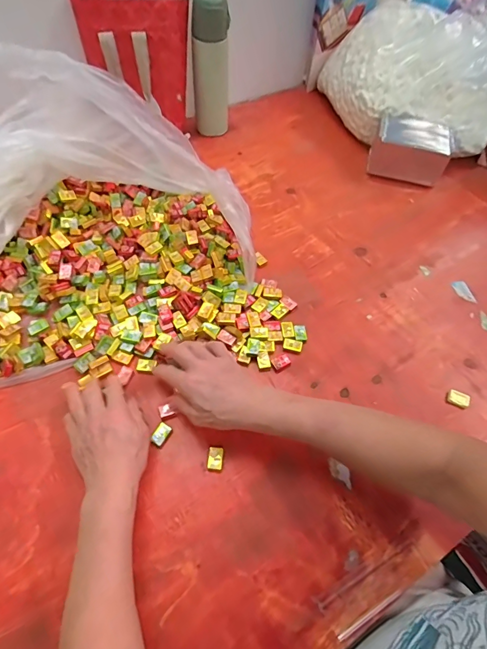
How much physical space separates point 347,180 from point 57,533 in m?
0.746

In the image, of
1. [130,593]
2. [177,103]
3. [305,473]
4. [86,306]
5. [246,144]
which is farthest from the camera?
[246,144]

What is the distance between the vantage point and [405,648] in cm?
29.4

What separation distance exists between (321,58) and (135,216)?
0.612 metres

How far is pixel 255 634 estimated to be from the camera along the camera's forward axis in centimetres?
35.4

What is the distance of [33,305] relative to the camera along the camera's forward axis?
534 millimetres

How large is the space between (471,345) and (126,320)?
0.504m

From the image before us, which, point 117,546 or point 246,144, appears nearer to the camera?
point 117,546

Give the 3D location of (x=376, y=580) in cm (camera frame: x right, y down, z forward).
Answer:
(13.9, 26.8, 38.4)

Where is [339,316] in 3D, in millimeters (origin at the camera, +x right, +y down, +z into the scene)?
(146, -13, 561)

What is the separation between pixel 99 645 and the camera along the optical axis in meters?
0.284

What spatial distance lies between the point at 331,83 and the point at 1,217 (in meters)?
0.735

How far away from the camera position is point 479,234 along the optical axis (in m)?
0.659

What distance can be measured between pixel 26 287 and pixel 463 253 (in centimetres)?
71.8

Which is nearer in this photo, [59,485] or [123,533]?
[123,533]

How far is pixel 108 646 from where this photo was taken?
0.285m

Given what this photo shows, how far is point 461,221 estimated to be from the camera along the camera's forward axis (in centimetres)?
67.8

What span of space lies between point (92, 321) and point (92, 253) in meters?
0.134

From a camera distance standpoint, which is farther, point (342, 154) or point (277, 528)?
point (342, 154)

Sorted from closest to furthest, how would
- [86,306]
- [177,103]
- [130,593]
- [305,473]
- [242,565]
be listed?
1. [130,593]
2. [242,565]
3. [305,473]
4. [86,306]
5. [177,103]

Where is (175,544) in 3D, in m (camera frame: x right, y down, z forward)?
(-0.072, 0.234, 0.390)

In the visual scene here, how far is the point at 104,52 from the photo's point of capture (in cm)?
63.4

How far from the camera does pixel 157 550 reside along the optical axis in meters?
0.385
